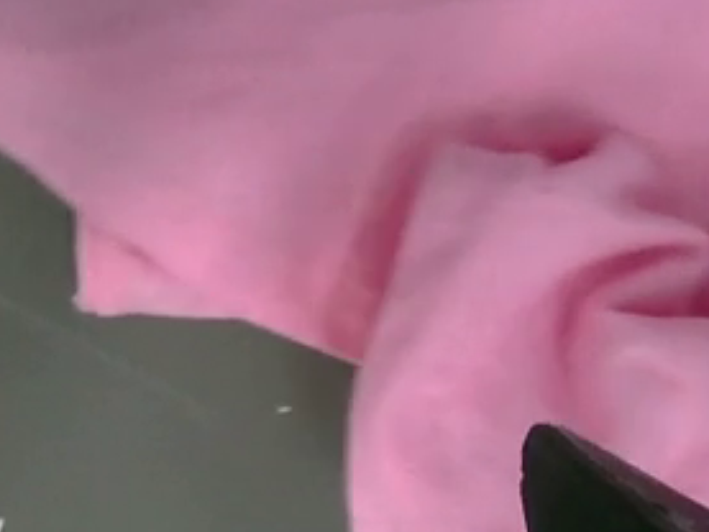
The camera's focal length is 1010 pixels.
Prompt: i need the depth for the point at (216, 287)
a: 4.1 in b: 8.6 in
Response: b: 8.6 in

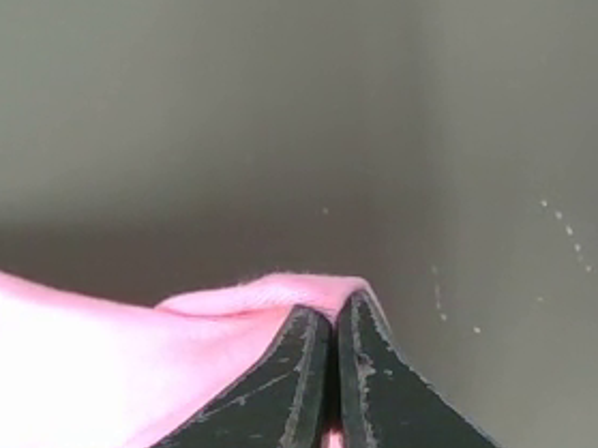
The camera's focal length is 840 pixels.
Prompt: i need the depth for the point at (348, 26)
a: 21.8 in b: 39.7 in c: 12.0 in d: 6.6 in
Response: c: 12.0 in

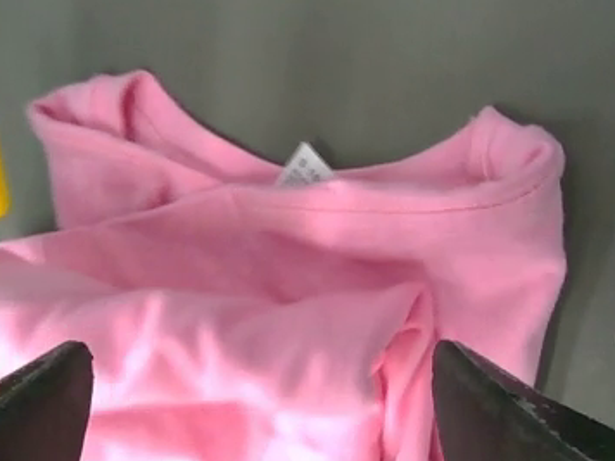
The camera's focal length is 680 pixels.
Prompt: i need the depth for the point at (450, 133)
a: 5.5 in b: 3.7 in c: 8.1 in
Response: c: 8.1 in

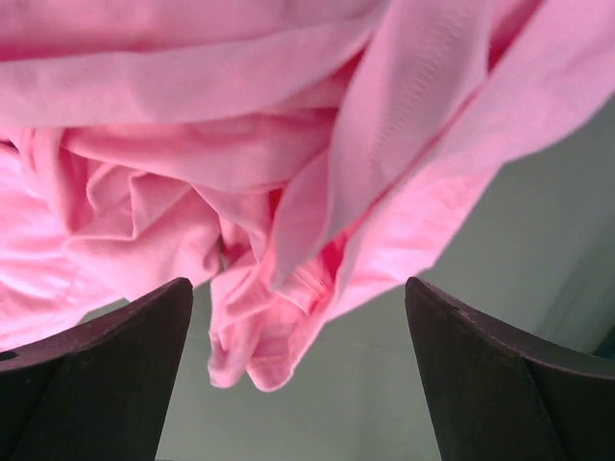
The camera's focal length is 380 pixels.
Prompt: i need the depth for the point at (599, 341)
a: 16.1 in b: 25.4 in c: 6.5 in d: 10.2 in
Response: d: 10.2 in

